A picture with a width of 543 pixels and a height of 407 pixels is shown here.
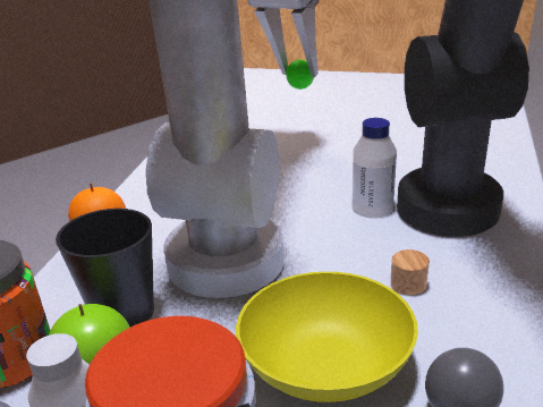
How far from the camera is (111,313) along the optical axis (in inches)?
20.08

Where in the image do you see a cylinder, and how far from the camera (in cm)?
(409, 272), 58.4 cm

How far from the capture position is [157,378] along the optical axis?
314 mm

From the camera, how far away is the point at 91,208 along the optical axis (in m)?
0.68

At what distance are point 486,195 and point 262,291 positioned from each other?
30.0 cm

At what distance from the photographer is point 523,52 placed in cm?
61.7

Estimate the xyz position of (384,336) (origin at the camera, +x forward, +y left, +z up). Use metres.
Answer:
(0.526, -0.097, -0.113)

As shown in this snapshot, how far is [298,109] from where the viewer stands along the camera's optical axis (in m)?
1.04

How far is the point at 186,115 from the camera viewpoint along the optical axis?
54.3 cm

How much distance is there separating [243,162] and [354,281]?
144 millimetres

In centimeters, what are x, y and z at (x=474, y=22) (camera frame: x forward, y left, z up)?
(57.5, -18.4, 16.3)

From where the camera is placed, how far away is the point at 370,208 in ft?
2.37

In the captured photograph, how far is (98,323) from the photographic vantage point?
49.5 cm

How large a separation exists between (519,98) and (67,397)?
49.7 centimetres

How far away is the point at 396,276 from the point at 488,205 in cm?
15.4
